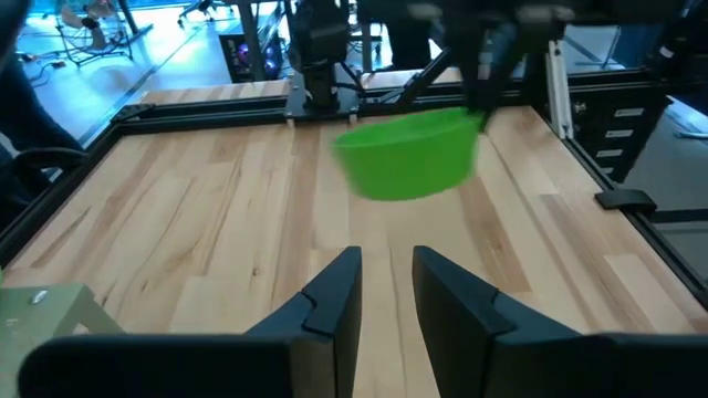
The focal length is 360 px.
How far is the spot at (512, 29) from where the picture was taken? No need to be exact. About 223 mm.
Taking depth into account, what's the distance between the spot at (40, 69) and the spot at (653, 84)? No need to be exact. About 4807 mm.
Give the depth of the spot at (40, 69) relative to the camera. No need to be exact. About 3524 mm.
